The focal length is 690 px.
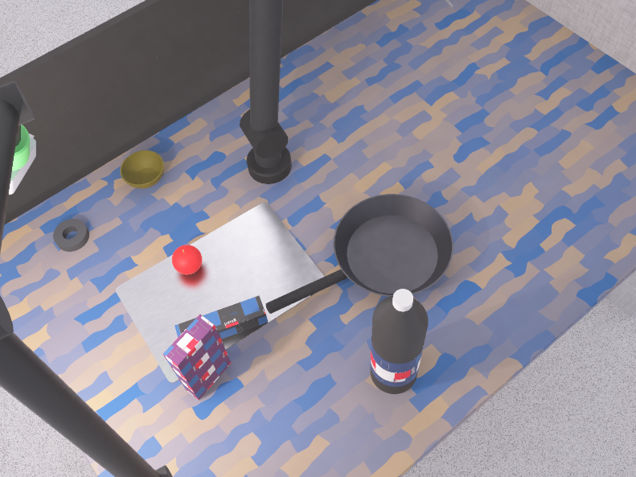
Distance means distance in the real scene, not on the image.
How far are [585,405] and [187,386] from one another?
4.448ft

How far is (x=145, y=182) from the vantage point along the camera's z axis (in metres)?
1.537

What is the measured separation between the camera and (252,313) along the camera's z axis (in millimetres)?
1315

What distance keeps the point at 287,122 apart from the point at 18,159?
752mm

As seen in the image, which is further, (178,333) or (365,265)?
(365,265)

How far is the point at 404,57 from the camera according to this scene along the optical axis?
67.05 inches

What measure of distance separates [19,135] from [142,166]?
0.613 meters

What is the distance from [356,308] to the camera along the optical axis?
4.451 feet

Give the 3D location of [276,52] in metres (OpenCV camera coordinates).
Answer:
(-0.076, -0.337, 1.245)

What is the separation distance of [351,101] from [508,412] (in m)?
1.073

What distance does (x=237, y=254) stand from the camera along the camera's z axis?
143.1 cm

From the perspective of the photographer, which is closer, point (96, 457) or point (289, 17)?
point (96, 457)

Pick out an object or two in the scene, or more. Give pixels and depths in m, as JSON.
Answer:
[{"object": "pan", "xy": [385, 248], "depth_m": 1.419}, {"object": "bottle", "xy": [397, 342], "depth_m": 1.062}, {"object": "bowl", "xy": [142, 169], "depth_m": 1.557}]

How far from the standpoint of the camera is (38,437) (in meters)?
2.098

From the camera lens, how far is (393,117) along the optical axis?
160.5cm

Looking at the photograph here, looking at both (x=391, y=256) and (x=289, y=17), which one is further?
(x=289, y=17)

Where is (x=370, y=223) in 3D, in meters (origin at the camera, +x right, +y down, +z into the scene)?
(0.111, -0.032, 1.453)

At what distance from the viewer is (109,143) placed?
1629 mm
